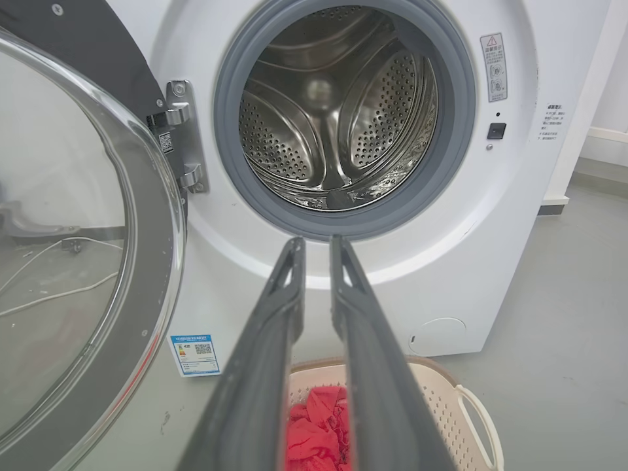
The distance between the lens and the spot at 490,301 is 22.8 inches.
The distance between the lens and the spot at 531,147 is 16.7 inches.
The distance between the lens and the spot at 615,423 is 21.6 inches.
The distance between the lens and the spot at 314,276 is 20.6 inches.
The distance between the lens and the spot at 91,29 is 9.9 inches.
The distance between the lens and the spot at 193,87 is 15.0 inches.
